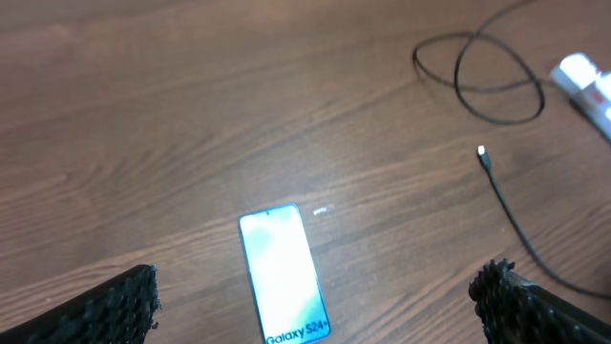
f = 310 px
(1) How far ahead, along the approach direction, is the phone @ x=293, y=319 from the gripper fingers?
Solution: 16.8 centimeters
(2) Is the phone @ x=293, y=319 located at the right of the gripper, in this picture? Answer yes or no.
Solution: no
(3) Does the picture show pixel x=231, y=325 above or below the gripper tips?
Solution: below
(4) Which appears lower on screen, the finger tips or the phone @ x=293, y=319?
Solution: the phone @ x=293, y=319
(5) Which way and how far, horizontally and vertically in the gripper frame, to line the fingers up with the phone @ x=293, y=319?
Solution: 1.4 centimeters left and 22.9 centimeters down
